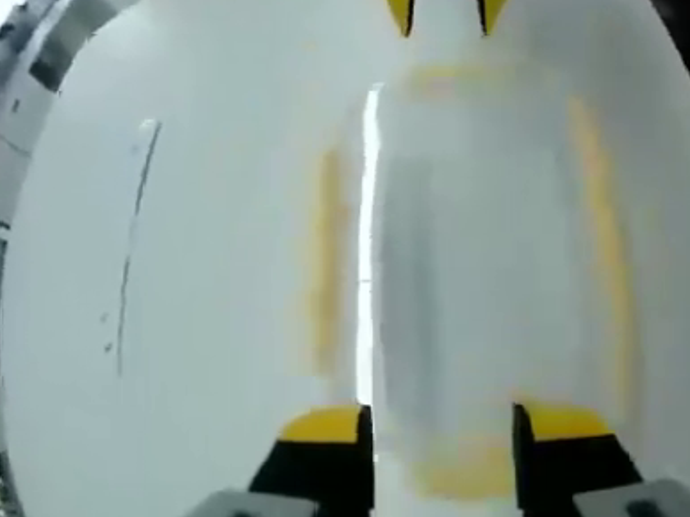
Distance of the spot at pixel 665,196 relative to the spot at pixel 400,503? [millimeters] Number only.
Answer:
279
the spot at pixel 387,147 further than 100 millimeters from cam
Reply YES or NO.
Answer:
YES
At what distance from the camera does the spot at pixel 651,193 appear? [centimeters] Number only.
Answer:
19.0
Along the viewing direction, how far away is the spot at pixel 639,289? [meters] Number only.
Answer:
0.183
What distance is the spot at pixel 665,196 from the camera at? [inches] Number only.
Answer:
7.3
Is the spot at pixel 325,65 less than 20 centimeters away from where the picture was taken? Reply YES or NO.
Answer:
NO
